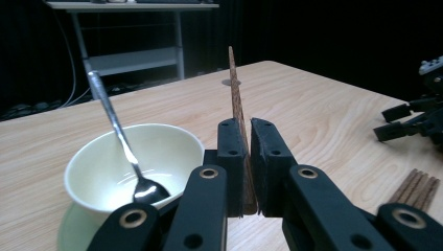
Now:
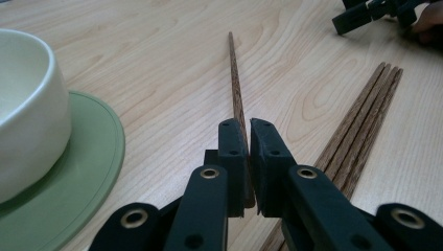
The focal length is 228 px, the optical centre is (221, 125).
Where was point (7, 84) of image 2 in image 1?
[159, 155]
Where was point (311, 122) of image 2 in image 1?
hidden
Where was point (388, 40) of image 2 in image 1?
[424, 151]
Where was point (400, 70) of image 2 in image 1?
[437, 180]
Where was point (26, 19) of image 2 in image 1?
[148, 105]
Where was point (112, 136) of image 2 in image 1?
hidden
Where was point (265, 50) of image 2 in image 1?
[320, 148]
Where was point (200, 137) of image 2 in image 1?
hidden
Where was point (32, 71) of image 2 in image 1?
[178, 150]
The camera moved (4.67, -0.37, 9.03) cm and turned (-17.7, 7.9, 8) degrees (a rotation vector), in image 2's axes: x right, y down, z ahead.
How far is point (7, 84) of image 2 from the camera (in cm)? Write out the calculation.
In image 1: (159, 155)
Lens distortion: small
Without the rotation = (159, 155) rotated by (17.7, -7.9, -8) degrees = (124, 95)
Parallax in x = 124 - 7 = 117 px
Pixels from centre = 124 - 221 = -97 px
Depth = (focal length × move right - pixels from centre × move ahead) / parallax = (228 × 4.67 - (-97) × 9.03) / 117 = (1064.76 - (-875.91)) / 117 = 1940.67 / 117 = 16.6 cm
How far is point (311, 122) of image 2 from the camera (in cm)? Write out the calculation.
In image 1: hidden, so can't triangulate
Depth ≈ 19.6 cm
